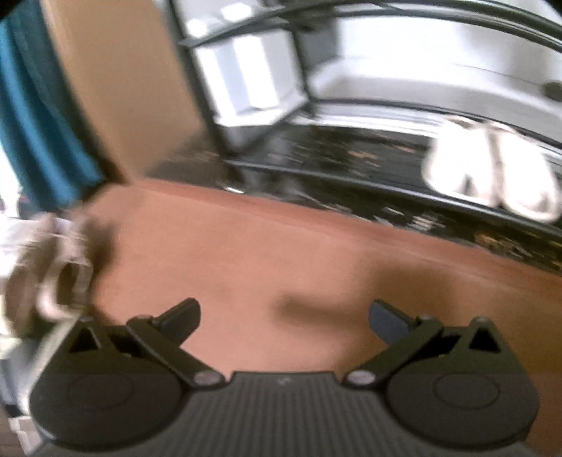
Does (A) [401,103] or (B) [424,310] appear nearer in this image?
(B) [424,310]

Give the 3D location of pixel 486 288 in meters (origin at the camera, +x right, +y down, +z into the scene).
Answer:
(0.208, 0.050, 0.202)

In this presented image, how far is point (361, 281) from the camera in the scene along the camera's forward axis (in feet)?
0.834

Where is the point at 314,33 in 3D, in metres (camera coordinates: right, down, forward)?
(0.166, -1.055, 1.017)

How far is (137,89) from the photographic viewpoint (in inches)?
20.42

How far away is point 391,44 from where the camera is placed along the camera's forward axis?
42.75 inches

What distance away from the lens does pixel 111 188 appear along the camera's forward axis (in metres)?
0.658

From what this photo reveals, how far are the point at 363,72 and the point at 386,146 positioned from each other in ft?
2.429

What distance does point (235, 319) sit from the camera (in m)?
0.260

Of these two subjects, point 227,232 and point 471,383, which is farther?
point 227,232

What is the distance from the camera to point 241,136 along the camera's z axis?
61.6 cm

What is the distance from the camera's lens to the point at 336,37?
3.852 ft

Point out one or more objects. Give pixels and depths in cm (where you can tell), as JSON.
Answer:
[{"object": "black metal shoe rack", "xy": [351, 179], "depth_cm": 29.2}, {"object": "pale beige shoe", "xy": [48, 279]}, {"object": "wooden floor", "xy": [281, 260], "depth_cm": 30.0}, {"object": "teal panel", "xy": [32, 116]}, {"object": "tan board", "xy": [116, 88], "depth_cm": 47.1}]

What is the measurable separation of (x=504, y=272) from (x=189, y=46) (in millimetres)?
467

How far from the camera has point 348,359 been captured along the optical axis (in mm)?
204

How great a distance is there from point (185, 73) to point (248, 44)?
0.409m

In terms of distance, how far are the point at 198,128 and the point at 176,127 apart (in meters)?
0.080

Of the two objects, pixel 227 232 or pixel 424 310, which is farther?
pixel 227 232
